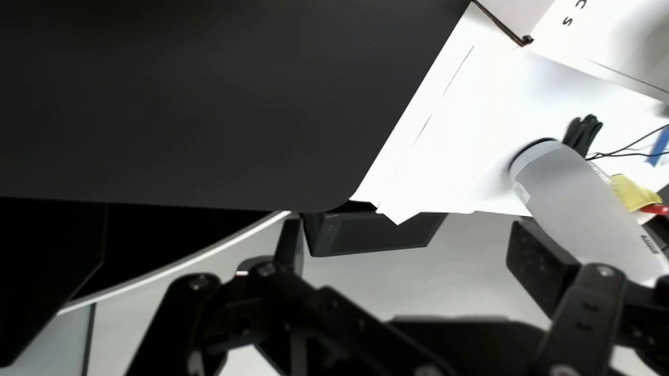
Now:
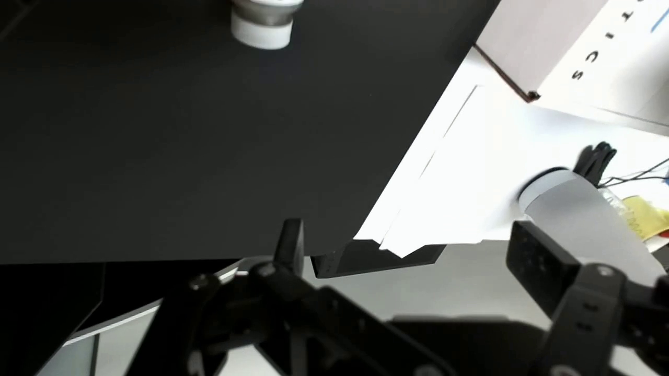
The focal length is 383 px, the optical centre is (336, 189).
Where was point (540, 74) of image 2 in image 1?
[534, 18]
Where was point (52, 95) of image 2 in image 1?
[79, 21]
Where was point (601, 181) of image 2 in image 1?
[588, 156]
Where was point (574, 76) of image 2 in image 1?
[564, 22]
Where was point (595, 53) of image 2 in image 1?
[583, 1]
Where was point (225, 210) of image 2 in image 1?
[232, 155]
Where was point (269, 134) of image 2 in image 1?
[278, 77]
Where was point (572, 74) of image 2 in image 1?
[562, 20]
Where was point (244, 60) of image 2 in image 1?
out of view
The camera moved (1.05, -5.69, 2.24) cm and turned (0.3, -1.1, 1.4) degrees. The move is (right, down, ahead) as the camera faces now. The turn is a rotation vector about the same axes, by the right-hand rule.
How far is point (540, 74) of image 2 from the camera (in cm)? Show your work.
In image 1: (534, 18)
Lens distortion: small
Corrected for the turn = (534, 18) rotated by (-0.3, 1.1, -1.4) degrees = (539, 14)
Disparity in y = 14 - 74 = -60 px
Pixels from centre = 14 - 189 = -175 px
Depth = (focal length × move down - pixels from centre × move ahead) / disparity = (383 × (-5.69) - (-175) × 2.24) / (-60) = (-2179.27 - (-392)) / (-60) = -1787.27 / (-60) = 29.8 cm
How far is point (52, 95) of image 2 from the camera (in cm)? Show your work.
In image 1: (79, 21)
Lens distortion: small
Corrected for the turn = (79, 21) rotated by (-0.3, 1.1, -1.4) degrees = (86, 32)
Disparity in y = 32 - 95 = -63 px
Pixels from centre = 32 - 189 = -157 px
Depth = (focal length × move down - pixels from centre × move ahead) / disparity = (383 × (-5.69) - (-157) × 2.24) / (-63) = (-2179.27 - (-351.68)) / (-63) = -1827.59 / (-63) = 29.0 cm
